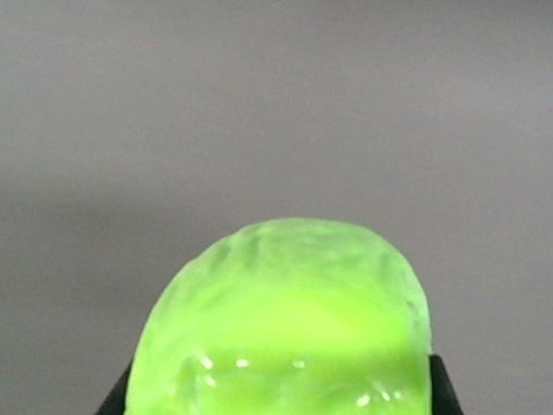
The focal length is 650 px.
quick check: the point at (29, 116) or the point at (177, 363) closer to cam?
The point at (177, 363).

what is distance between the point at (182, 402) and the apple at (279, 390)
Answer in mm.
18 millimeters.

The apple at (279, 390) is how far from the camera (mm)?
119 millimeters.

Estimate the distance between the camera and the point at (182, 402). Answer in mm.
121 millimeters.

